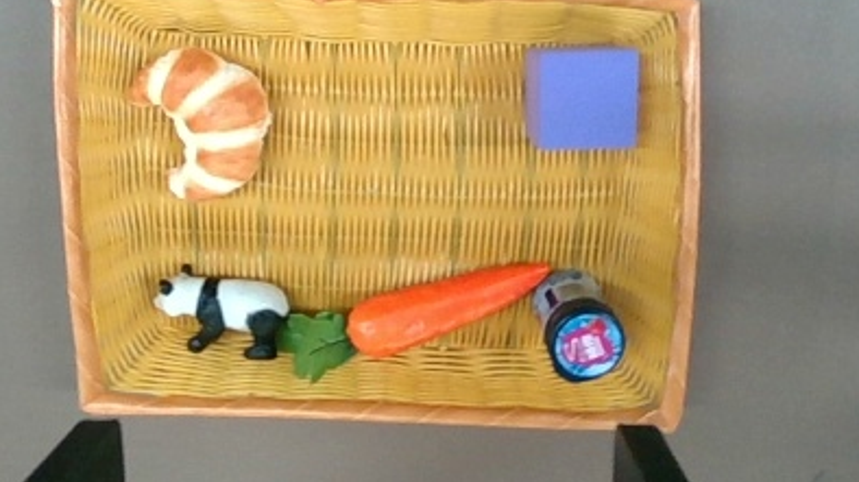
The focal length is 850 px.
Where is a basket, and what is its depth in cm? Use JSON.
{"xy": [402, 177], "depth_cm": 58.4}
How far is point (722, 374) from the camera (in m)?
0.613
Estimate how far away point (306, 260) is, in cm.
59.1
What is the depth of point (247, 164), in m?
0.545
